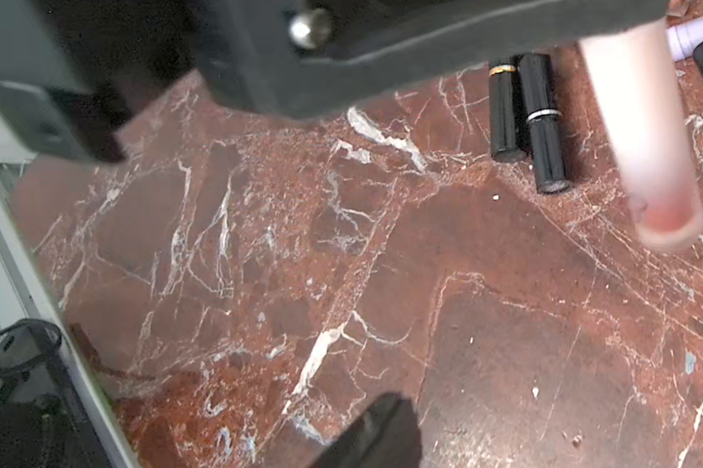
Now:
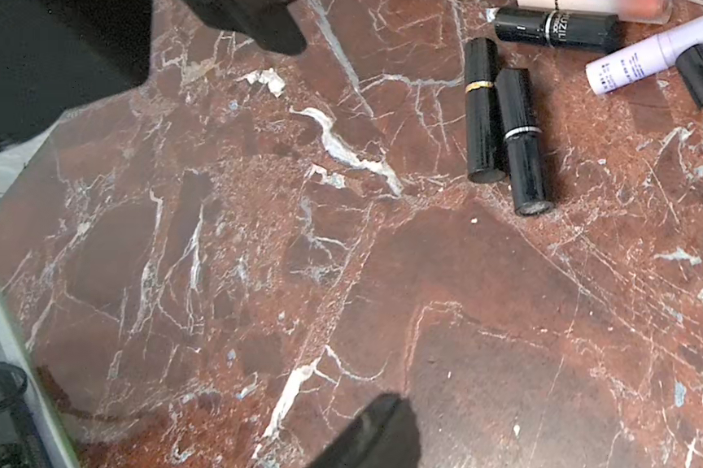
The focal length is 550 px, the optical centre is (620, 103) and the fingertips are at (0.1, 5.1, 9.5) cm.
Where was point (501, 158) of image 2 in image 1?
[523, 138]
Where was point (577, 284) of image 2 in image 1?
[594, 259]
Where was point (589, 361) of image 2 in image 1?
[604, 331]
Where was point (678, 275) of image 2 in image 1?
[691, 252]
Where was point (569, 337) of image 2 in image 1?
[586, 308]
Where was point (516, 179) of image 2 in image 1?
[537, 159]
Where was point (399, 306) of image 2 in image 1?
[424, 276]
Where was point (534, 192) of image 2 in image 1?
[555, 172]
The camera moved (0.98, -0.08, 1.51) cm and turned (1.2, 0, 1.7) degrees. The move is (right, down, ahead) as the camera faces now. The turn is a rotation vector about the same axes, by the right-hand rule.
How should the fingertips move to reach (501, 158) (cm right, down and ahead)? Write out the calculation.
Match in image 1: (523, 138)
Lens distortion: small
Without the rotation = (523, 138) rotated by (-1.2, 0, -1.7) degrees = (524, 152)
Parallax in x = 524 - 501 = 23 px
Pixels from centre = 524 - 620 = -96 px
Depth = (focal length × move right - pixels from centre × move ahead) / parallax = (550 × 0.98 - (-96) × 1.51) / 23 = (539 - (-144.96)) / 23 = 683.96 / 23 = 29.7 cm
Right of the camera ≈ -6.4 cm
Down from the camera ≈ 2.7 cm
Offset = (right, down, depth) - fingertips = (-6.4, 2.7, 29.7) - (0.1, 5.1, 9.5) = (-6.5, -2.4, 20.2) cm
Between the fingers? no
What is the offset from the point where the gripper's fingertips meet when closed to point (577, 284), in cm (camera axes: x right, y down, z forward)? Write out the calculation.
Match in image 1: (594, 259)
Lens distortion: small
Without the rotation = (594, 259) rotated by (-1.2, 0, -1.7) degrees = (599, 272)
Parallax in x = 599 - 577 = 22 px
Pixels from centre = 599 - 620 = -21 px
Depth = (focal length × move right - pixels from centre × move ahead) / parallax = (550 × 0.98 - (-21) × 1.51) / 22 = (539 - (-31.71)) / 22 = 570.71 / 22 = 25.9 cm
Right of the camera ≈ -2.0 cm
Down from the camera ≈ 8.0 cm
Offset = (right, down, depth) - fingertips = (-2.0, 8.0, 25.9) - (0.1, 5.1, 9.5) = (-2.1, 2.9, 16.4) cm
Between the fingers? no
